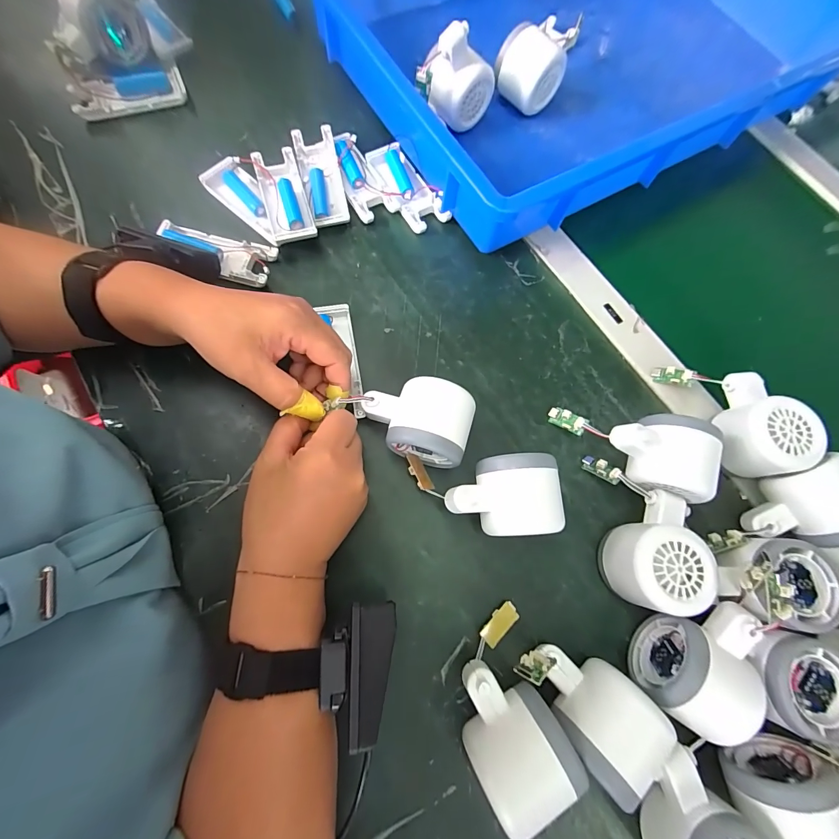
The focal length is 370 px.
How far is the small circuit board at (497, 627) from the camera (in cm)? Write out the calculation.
Edges: (514, 605), (483, 641)
Real size ≈ 3.5 cm
Size in the image = √((514 − 483)² + (641 − 605)²) = 48 px
Distance = focal length × real size ÷ size in the image = 370 × 3.5 ÷ 48 = 27.0 cm
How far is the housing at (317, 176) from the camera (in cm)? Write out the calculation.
Edges: (321, 125), (343, 224)
Real size ≈ 9.9 cm
Size in the image = √((343 − 321)² + (224 − 125)²) = 101 px
Distance = focal length × real size ÷ size in the image = 370 × 9.9 ÷ 101 = 36.3 cm
